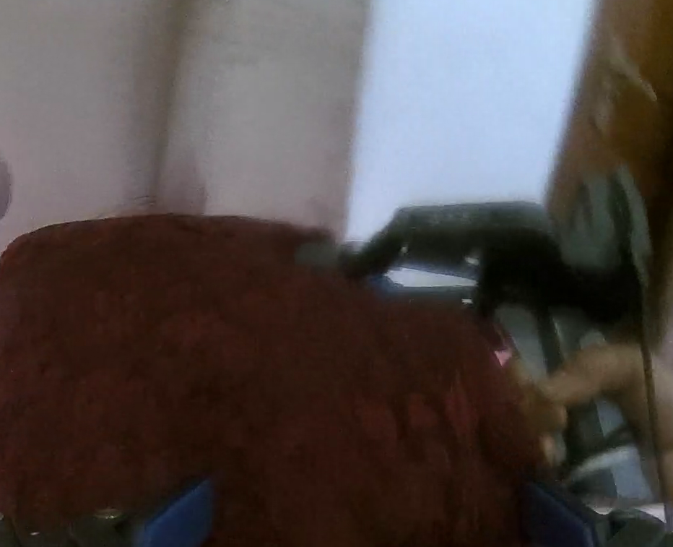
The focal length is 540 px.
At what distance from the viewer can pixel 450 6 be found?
1.992 ft

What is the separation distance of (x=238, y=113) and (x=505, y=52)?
403mm

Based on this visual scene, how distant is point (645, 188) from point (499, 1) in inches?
23.74

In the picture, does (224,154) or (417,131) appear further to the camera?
(417,131)

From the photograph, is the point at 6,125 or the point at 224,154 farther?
the point at 224,154

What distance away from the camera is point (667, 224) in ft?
3.493

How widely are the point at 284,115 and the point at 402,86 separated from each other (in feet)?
0.527

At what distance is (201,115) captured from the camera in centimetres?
46.1

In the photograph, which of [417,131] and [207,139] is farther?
[417,131]

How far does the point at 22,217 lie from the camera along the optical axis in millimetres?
437

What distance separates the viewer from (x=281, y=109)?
534mm

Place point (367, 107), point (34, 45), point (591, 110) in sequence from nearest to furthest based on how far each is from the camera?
1. point (34, 45)
2. point (367, 107)
3. point (591, 110)

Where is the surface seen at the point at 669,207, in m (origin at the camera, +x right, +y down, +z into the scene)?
(0.757, -0.175, 1.061)

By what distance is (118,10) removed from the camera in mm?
416

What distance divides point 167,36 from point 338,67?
187 mm

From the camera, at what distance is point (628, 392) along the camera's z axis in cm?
23.2

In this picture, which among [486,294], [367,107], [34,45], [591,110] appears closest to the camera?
[486,294]

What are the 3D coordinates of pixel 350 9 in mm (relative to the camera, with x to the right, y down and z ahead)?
(12, -285, 530)

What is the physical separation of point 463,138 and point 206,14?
40.0cm

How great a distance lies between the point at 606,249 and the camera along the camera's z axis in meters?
0.259

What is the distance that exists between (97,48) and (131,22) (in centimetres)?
3.8

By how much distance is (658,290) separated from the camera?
1089 millimetres

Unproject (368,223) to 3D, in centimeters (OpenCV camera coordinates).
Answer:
(3.9, -6.2, 66.0)
